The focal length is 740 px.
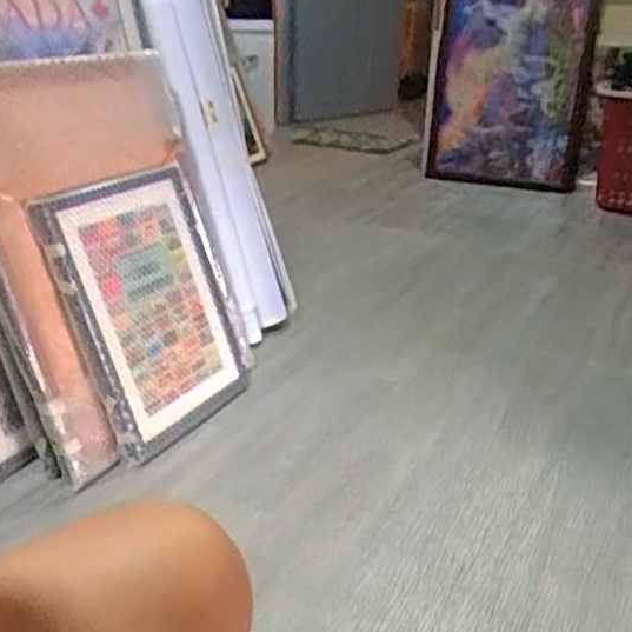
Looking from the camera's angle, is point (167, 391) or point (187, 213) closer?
point (167, 391)

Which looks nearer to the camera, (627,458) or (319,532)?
(319,532)

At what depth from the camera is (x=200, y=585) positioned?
0.438m

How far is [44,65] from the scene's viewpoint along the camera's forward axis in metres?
1.199

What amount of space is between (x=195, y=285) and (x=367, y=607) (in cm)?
67.9

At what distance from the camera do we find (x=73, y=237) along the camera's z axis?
3.791 feet

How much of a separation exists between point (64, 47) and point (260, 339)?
68.7cm

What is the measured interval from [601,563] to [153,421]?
71.5 centimetres

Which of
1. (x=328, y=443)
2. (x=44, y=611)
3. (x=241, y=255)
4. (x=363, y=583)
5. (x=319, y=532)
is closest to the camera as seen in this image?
(x=44, y=611)

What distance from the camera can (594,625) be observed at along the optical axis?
91.3cm

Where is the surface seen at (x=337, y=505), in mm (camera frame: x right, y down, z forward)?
(32, 289, 1126)

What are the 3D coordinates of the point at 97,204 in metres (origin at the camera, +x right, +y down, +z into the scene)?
(-0.358, -0.183, 1.216)

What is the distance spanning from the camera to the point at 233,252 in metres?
1.586

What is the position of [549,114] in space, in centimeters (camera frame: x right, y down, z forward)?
(87.1, -75.2, 276.2)

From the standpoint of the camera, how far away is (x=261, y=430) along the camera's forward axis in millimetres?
1358

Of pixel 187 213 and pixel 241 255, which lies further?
pixel 241 255

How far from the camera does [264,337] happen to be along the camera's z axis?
1.617 metres

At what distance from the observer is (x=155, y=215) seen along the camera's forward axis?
4.324 ft

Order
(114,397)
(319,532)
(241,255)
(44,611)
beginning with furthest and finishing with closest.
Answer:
1. (241,255)
2. (114,397)
3. (319,532)
4. (44,611)

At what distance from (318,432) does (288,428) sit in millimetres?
57

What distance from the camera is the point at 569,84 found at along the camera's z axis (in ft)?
7.975

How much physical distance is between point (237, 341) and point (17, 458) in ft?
1.565

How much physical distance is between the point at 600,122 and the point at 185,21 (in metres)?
1.762
